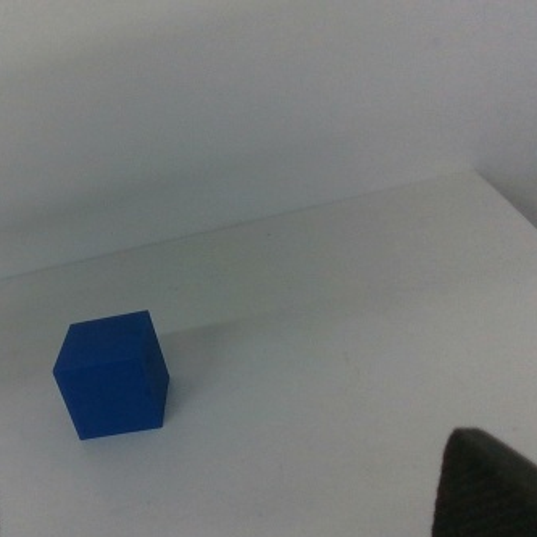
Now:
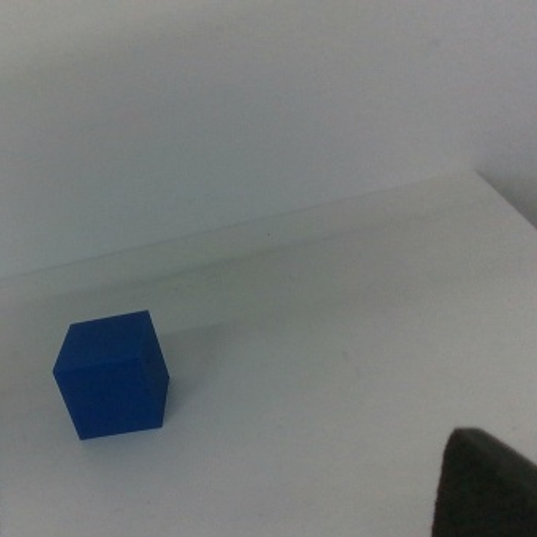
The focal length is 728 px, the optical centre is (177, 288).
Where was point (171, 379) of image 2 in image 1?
[172, 379]
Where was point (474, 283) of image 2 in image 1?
[475, 282]
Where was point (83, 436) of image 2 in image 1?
[83, 436]
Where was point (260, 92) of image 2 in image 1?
[260, 92]
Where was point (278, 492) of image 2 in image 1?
[278, 492]
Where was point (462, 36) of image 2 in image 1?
[461, 35]
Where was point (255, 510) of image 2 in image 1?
[256, 510]
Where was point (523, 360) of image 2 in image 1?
[524, 360]
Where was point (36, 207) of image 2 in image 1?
[35, 207]
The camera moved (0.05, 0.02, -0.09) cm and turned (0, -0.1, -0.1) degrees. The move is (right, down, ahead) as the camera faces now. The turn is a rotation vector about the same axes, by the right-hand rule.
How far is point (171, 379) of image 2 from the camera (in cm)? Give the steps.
Same point in image 1: (172, 379)
Lens distortion: small
Without the rotation = (172, 379) rotated by (0, 0.1, 0.1) degrees = (173, 379)
Shift in x = 173 - 171 = 2 px, too small to triangulate
Estimated depth ≈ 46.2 cm
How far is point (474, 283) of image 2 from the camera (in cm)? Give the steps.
Same point in image 1: (475, 282)
Lens distortion: small
Without the rotation = (475, 282) rotated by (0, 0.1, 0.1) degrees = (476, 283)
Shift in x = 476 - 474 = 2 px, too small to triangulate
Estimated depth ≈ 48.0 cm
